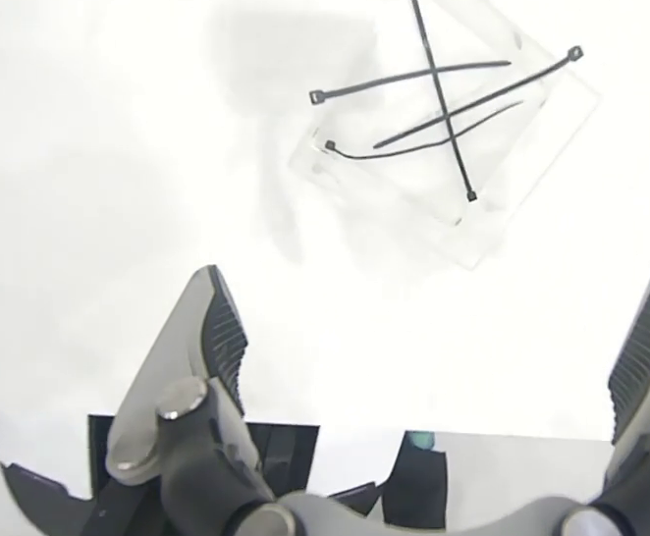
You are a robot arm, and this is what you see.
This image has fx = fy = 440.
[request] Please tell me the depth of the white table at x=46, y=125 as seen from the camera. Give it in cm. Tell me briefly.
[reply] In this image, the depth of the white table at x=46, y=125 is roughly 22.4 cm.
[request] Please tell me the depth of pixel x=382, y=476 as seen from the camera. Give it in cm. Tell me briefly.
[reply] In this image, the depth of pixel x=382, y=476 is roughly 79.5 cm.
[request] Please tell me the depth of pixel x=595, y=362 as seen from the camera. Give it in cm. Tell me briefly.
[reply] In this image, the depth of pixel x=595, y=362 is roughly 26.3 cm.
